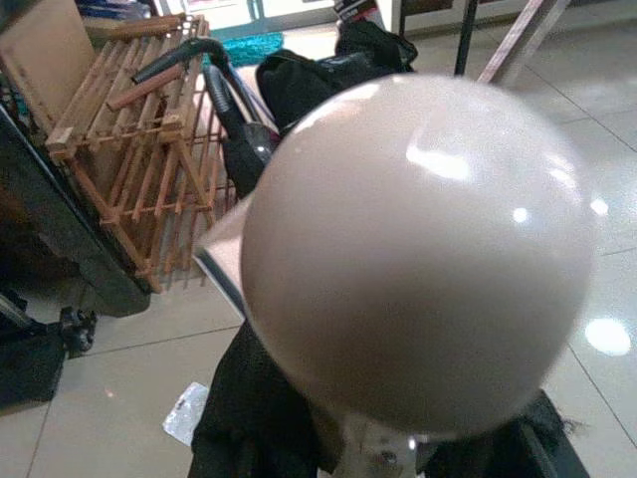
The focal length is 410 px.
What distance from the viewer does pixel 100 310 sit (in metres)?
1.023

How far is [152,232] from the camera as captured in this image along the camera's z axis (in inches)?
41.55

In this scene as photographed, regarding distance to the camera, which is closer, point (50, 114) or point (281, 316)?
point (281, 316)

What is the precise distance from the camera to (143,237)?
39.73 inches

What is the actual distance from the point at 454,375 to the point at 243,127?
3.213 feet

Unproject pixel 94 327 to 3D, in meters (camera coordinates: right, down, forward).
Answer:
(-0.558, 0.216, 0.978)

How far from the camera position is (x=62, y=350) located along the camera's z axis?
908mm

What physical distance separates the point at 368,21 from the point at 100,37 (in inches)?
31.32

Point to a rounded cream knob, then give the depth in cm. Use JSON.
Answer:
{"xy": [417, 260], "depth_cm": 4.8}

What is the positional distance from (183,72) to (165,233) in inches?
18.45

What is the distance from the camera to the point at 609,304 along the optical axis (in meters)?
0.901

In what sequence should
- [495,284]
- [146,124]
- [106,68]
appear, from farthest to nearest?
[106,68], [146,124], [495,284]

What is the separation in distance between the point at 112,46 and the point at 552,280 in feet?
3.986

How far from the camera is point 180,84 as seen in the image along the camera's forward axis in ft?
2.743

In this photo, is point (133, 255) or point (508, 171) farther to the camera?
point (133, 255)

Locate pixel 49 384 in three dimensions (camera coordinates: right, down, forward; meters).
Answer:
(-0.584, 0.311, 0.853)

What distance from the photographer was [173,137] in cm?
71.9

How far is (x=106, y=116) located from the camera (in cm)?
75.7
